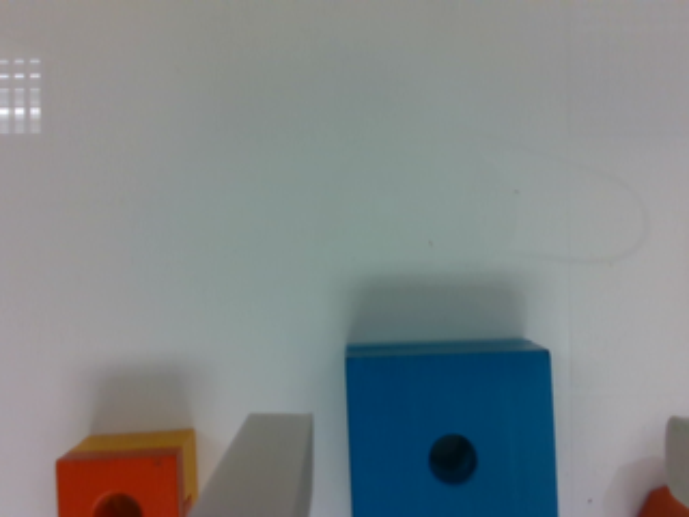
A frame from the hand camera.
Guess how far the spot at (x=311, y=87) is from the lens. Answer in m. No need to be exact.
0.24 m
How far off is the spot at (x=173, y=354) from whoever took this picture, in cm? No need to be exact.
25 cm
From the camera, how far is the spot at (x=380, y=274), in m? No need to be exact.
0.25 m
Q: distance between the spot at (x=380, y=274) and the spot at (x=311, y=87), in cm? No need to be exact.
7 cm
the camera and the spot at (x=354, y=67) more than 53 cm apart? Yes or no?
No
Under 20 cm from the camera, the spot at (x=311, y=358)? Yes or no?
No
